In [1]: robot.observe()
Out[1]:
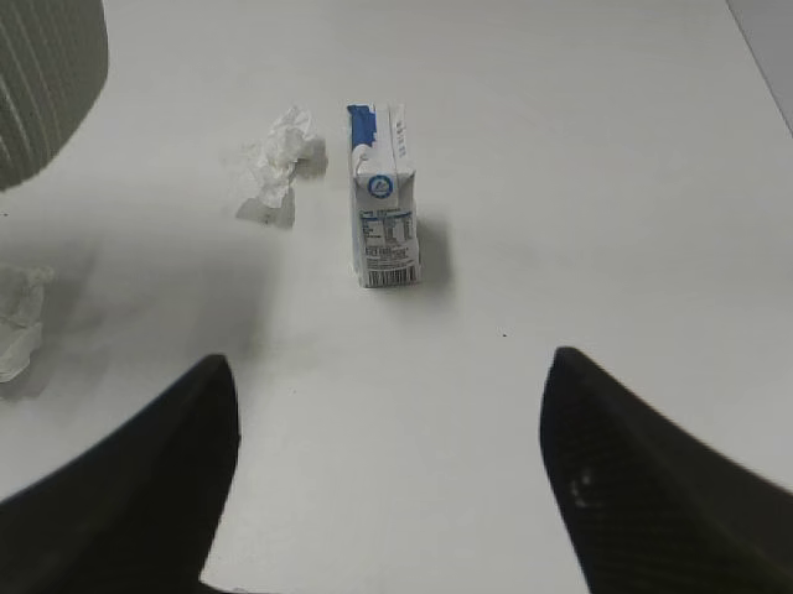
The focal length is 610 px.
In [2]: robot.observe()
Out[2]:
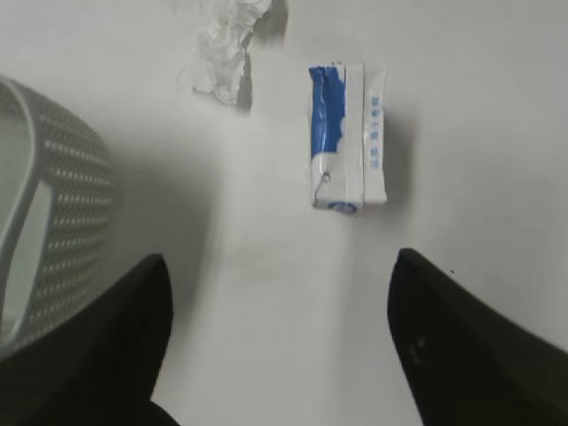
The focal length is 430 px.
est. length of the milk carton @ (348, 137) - 6.1 cm.
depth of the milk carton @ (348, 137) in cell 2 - 17.5 cm.
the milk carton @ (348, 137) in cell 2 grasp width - 2.9 cm.
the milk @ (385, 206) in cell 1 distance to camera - 32.0 cm.
